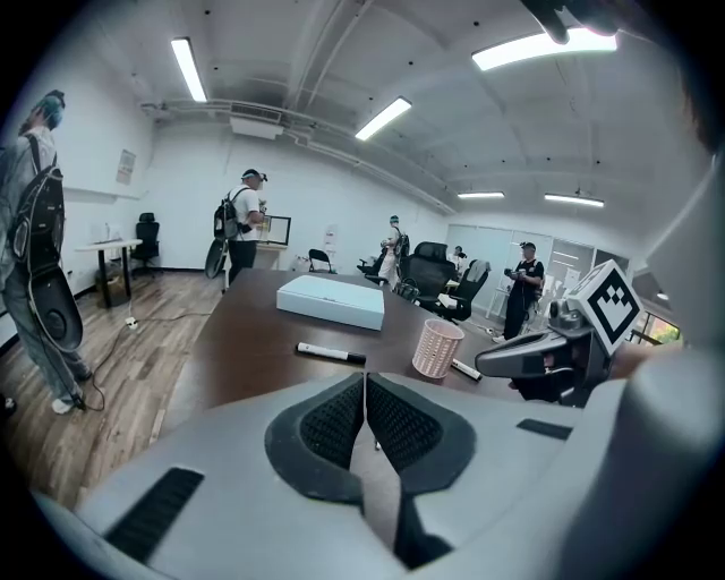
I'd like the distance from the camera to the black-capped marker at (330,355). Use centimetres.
32.6 centimetres
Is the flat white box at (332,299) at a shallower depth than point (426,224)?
yep
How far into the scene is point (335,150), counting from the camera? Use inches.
114.3 inches
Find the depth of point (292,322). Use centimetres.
43.8 centimetres
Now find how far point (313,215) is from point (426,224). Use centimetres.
346.8 centimetres
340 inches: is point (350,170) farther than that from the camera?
nope
